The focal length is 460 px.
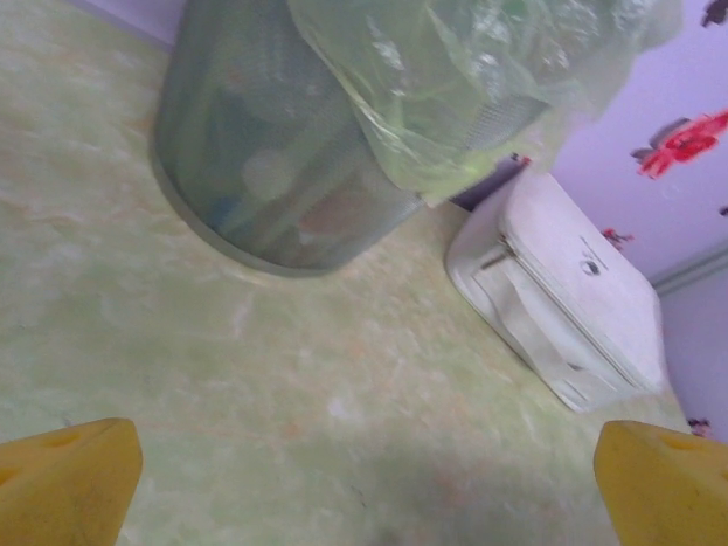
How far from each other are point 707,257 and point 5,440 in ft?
3.115

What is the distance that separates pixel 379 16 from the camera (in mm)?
198

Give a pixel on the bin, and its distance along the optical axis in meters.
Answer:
(268, 143), 0.277 meters

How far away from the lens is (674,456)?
71mm

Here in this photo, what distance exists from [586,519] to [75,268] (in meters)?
0.492

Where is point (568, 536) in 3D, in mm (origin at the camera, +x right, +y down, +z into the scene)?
(188, 241, 420)

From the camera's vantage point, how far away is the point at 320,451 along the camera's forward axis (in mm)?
318

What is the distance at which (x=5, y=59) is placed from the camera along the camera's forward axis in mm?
326

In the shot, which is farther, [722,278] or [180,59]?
[722,278]

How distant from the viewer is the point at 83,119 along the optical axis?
339 mm

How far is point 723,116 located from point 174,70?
0.628 m

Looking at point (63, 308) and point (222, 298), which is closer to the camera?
point (63, 308)

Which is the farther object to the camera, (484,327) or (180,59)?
(484,327)

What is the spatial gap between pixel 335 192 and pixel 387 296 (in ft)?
0.542

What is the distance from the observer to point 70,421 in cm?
24.1

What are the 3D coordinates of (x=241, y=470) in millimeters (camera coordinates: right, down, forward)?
(-75, 121, 281)

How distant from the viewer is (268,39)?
0.234 meters

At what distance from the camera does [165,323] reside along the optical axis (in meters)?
0.299
